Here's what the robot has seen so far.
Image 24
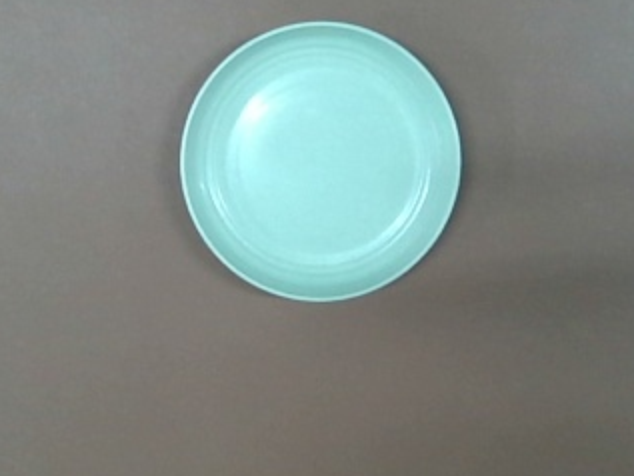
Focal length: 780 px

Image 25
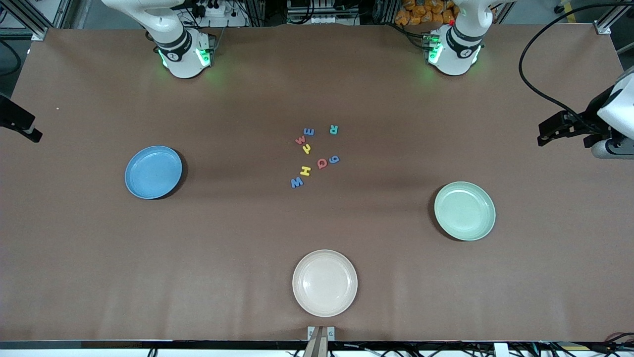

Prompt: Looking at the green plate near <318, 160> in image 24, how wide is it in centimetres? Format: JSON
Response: {"estimate_cm": 20.2}

